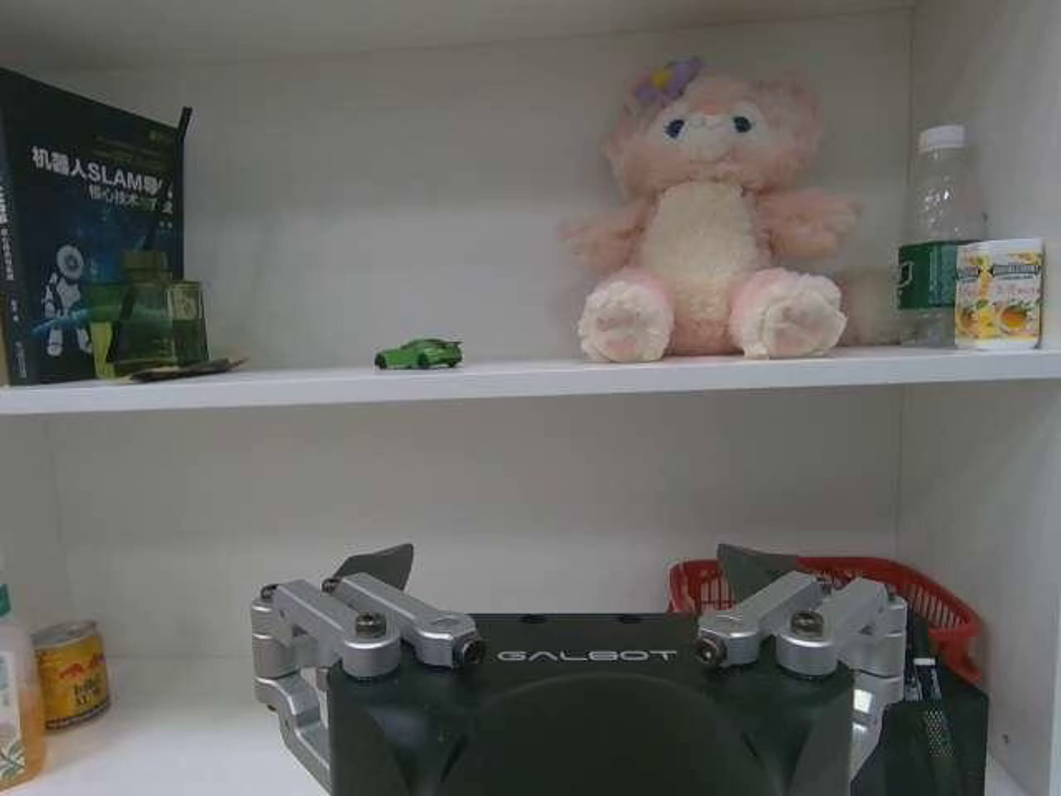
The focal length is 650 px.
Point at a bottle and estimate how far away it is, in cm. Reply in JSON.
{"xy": [945, 203], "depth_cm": 52.5}
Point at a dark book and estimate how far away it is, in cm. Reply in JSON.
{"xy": [87, 165], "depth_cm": 59.3}
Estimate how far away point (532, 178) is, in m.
0.675
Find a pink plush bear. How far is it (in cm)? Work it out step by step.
Pixel: (708, 150)
Opposite edges: (616, 212), (853, 205)
Size in the image = sqrt((853 - 616)^2 + (212 - 205)^2) = 237 px
Actual size ≈ 19.6 cm
Distance = focal length * actual size / size in the image = 650 * 19.6 / 237 = 53.8 cm
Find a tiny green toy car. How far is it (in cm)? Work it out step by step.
Pixel: (425, 352)
Opposite edges: (378, 354), (461, 354)
Size in the image = 461 - 378 = 83 px
Actual size ≈ 7.4 cm
Distance = focal length * actual size / size in the image = 650 * 7.4 / 83 = 58.0 cm
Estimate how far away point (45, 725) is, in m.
0.627
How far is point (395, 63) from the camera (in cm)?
66.7
